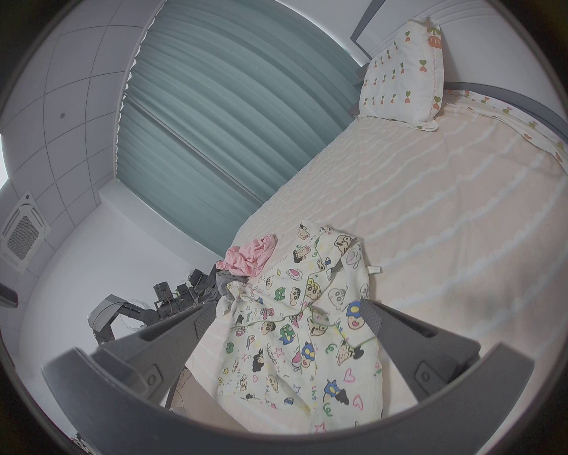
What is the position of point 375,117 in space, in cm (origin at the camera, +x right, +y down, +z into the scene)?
(47.7, -57.7, 61.6)

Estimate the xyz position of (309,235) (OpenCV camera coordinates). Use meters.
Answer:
(0.071, 0.019, 0.421)

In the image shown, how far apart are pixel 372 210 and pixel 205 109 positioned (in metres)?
1.74

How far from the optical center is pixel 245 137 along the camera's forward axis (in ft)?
4.52

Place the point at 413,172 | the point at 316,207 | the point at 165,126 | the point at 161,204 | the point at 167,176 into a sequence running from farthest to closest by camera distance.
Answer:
the point at 161,204 → the point at 167,176 → the point at 165,126 → the point at 316,207 → the point at 413,172

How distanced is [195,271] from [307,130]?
268.3cm

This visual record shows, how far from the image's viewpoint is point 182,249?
93.67 inches

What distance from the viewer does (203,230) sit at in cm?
237.0

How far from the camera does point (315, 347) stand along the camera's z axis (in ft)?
0.77

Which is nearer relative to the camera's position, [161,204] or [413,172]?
[413,172]

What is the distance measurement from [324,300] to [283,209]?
67.7cm

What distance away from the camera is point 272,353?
30.7cm

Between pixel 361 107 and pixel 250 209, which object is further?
pixel 250 209

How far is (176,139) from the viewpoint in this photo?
1402 millimetres

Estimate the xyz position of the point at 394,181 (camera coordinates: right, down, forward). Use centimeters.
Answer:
(28.3, -12.0, 33.2)

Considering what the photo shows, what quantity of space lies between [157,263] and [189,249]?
0.61 meters

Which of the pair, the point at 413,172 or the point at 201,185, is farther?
the point at 201,185

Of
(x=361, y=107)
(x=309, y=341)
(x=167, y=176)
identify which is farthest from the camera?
(x=167, y=176)

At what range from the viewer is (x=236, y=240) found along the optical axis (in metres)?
1.52

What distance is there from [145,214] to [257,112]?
2488mm

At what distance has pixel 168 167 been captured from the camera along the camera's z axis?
5.413ft

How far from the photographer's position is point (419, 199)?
0.806ft

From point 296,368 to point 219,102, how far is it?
185.1cm
